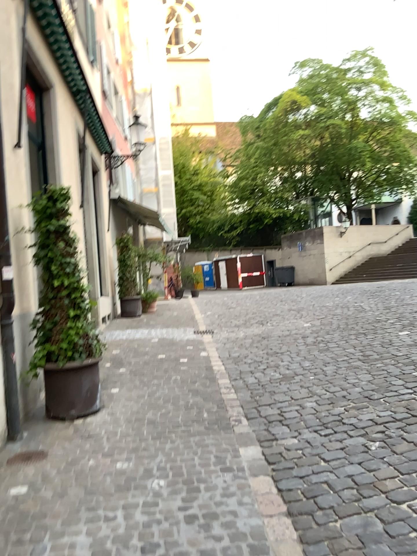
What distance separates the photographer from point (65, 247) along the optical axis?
14.4ft

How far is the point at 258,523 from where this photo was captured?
245 centimetres

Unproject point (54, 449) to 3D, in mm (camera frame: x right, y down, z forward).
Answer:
(-1181, 1319, 3516)

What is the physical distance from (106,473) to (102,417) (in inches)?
44.1

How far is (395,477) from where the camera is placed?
9.02 feet

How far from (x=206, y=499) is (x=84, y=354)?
2.09 metres

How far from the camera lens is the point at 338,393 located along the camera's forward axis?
4418mm

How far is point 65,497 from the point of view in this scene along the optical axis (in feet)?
9.20

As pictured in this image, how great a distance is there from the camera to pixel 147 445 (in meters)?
3.51

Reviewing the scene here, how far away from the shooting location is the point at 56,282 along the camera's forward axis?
432 cm

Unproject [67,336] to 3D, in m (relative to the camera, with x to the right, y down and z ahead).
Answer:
(-1.31, 0.55, 4.25)

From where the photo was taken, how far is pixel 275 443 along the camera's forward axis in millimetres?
3439

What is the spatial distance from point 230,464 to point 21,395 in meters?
2.26

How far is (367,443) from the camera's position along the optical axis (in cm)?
326

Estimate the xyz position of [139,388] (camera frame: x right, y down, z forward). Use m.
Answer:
(-0.75, 1.20, 4.94)

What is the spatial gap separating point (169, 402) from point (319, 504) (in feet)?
7.07

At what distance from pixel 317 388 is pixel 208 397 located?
109 centimetres
